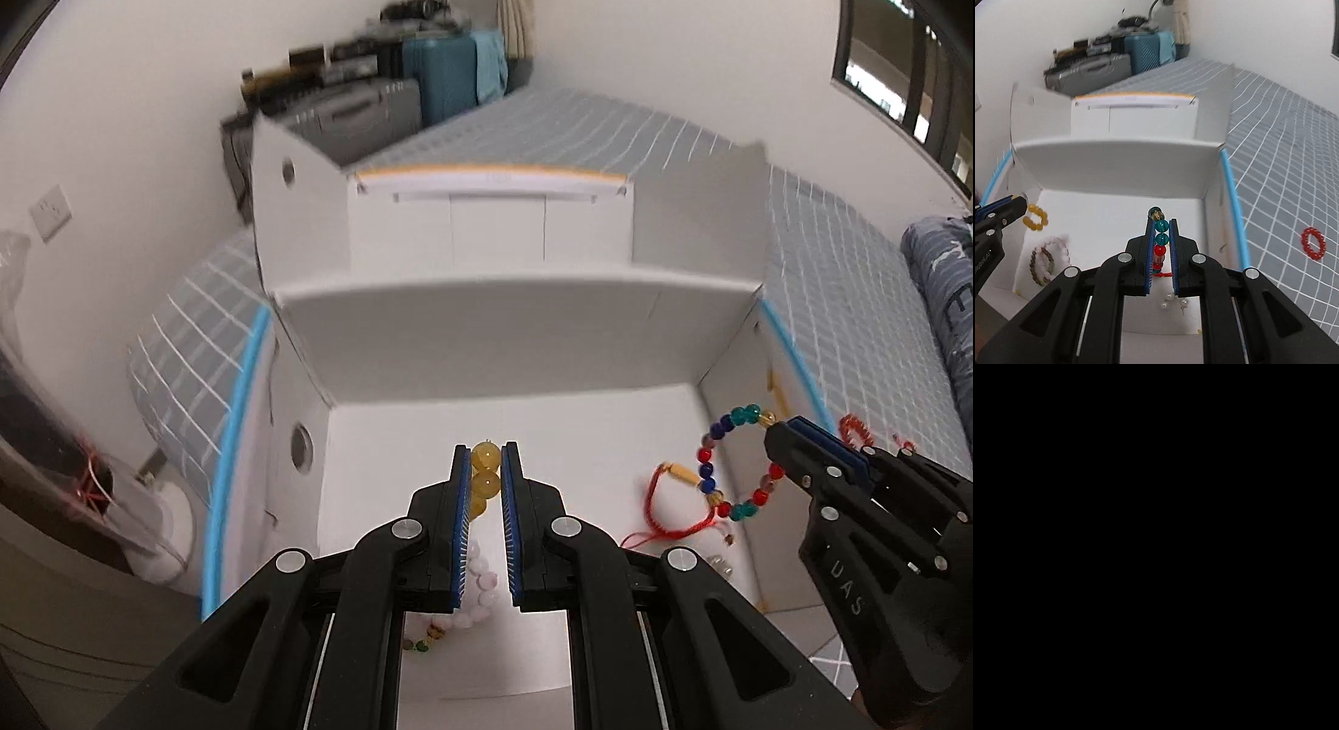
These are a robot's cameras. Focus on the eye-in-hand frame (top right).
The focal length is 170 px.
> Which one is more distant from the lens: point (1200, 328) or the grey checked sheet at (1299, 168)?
The grey checked sheet at (1299, 168)
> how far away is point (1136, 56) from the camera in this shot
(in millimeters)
786 millimeters
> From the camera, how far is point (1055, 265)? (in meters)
0.215 meters
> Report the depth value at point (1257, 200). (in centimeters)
29.4 centimeters
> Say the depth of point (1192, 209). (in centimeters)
28.0 centimeters
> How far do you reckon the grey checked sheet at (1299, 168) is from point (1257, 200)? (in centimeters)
23.4 centimeters
